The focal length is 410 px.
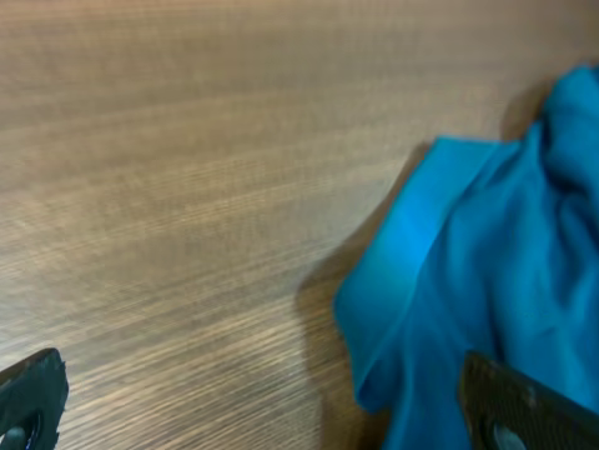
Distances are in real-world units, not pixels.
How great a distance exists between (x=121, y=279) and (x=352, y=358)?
12.5 cm

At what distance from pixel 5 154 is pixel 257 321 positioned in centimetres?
16.1

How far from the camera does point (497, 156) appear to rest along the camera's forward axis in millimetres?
295

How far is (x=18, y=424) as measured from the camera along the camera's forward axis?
0.074 meters

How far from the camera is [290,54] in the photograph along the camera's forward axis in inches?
11.59

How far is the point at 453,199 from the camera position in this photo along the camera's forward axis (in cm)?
27.1

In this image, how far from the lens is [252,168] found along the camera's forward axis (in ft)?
0.813

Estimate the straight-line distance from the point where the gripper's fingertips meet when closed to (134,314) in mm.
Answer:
124

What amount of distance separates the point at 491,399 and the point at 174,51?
263mm

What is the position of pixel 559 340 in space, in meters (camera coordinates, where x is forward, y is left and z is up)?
(0.255, -0.155, -0.069)

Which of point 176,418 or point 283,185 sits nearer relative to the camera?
point 176,418

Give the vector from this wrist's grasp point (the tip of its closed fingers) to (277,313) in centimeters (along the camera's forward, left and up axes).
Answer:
(12.4, 0.3, -1.4)

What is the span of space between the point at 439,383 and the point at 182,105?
0.722ft

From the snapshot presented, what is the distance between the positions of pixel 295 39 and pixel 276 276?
0.604ft

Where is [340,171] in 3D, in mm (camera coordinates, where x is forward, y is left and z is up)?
(269, -26, 35)

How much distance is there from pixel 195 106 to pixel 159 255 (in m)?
0.101

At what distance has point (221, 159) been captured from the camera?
0.798 ft

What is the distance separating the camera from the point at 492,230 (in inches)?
10.82

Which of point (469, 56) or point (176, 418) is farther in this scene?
point (469, 56)

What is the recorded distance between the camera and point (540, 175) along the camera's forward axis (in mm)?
308

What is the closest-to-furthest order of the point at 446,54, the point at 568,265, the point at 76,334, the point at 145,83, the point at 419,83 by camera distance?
the point at 76,334 < the point at 145,83 < the point at 568,265 < the point at 419,83 < the point at 446,54

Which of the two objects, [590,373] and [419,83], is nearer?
[590,373]

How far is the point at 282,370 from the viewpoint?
20.8 cm

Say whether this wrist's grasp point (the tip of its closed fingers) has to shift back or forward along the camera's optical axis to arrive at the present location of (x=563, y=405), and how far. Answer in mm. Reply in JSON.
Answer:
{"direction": "back", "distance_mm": 25}

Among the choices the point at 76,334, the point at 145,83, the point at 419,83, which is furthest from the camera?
the point at 419,83

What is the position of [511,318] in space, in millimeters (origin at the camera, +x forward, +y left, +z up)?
(249, -124, -55)

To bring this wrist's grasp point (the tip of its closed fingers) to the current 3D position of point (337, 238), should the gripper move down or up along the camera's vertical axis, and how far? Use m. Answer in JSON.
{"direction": "up", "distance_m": 0.026}
